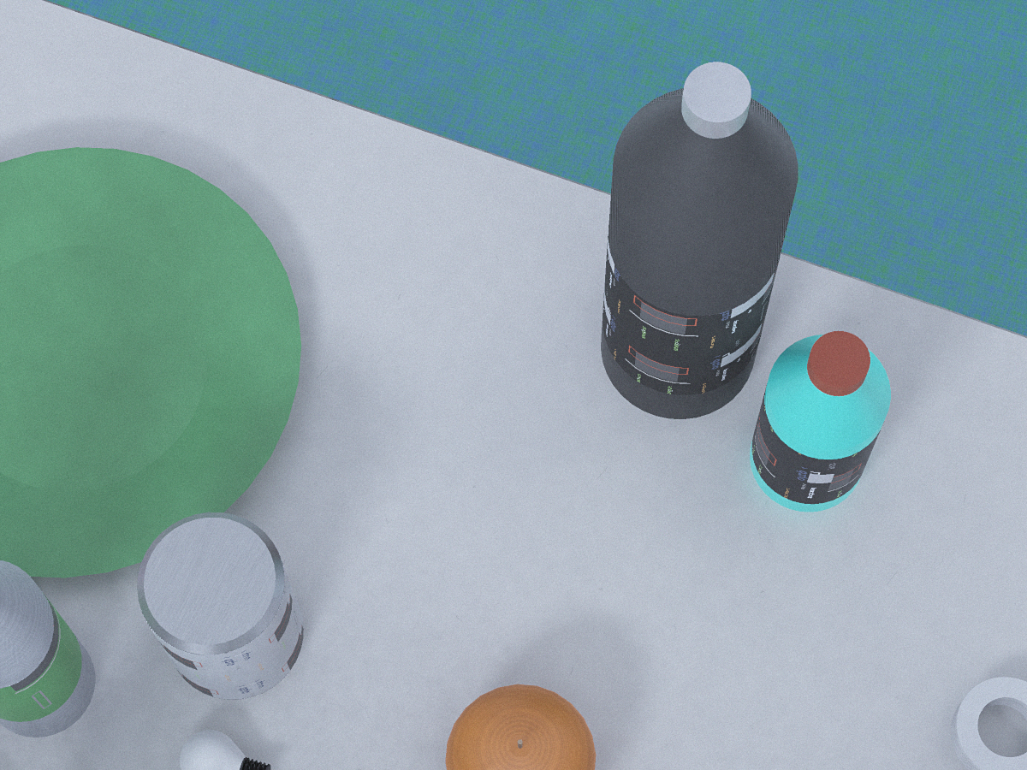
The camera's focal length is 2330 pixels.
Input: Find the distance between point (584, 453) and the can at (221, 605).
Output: 0.24m
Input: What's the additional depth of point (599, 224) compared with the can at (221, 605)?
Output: 0.19m
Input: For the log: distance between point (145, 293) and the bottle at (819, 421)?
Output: 0.40m
